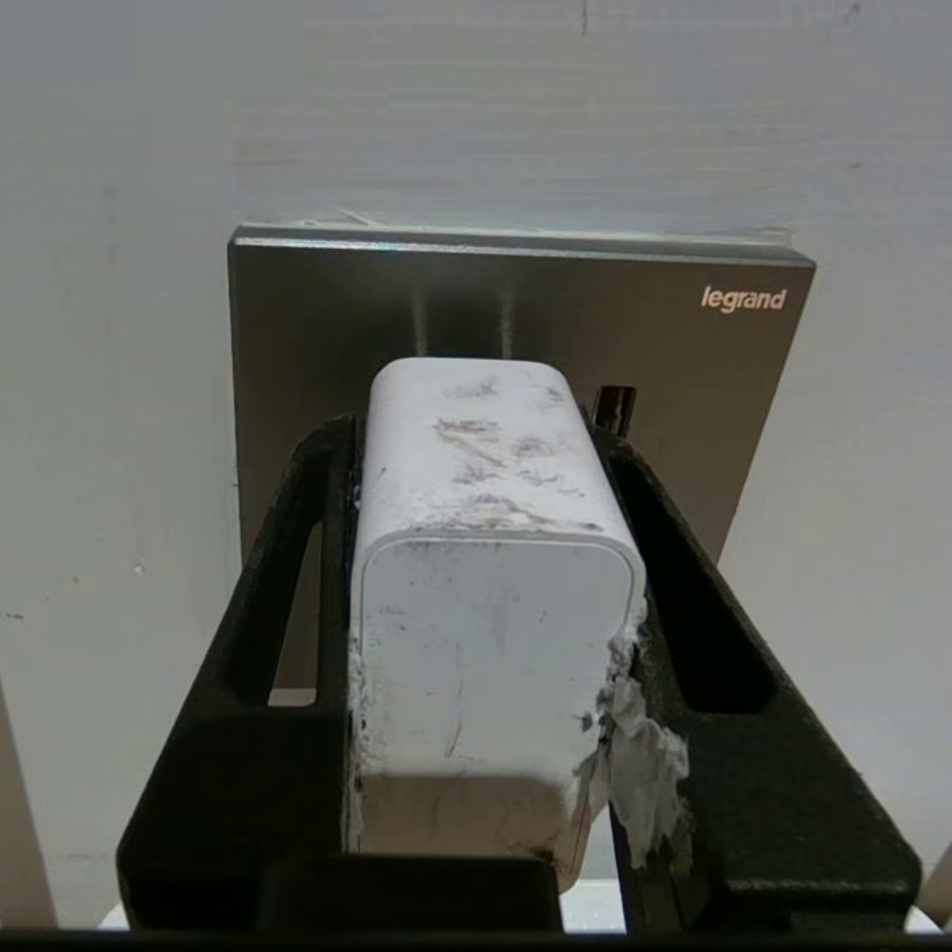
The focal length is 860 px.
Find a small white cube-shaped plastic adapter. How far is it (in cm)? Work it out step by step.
Position in the image: (497, 559)
Opposite edges: (352, 606), (633, 631)
Span in the image = sqrt((633 - 352)^2 + (631 - 606)^2) = 282 px
Actual span ≈ 3.1 cm
Depth = focal length * actual span / span in the image = 860 * 3.1 / 282 = 9.5 cm
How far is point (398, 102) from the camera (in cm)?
12.5
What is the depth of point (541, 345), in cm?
13.7
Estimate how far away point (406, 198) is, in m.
0.133
